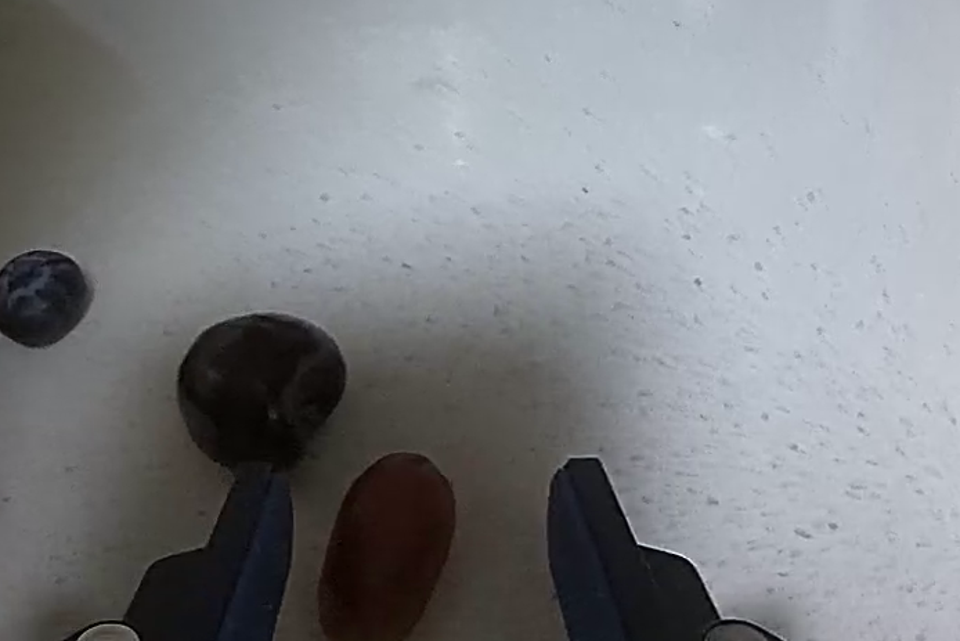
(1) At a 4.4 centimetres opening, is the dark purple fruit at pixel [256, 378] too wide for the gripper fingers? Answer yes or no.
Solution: no
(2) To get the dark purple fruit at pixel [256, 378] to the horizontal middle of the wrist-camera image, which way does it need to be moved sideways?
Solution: right
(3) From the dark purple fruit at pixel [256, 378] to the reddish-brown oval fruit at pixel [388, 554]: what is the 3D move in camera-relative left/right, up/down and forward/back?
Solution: 2.2 centimetres to the right / 2.4 centimetres down / 1.5 centimetres back
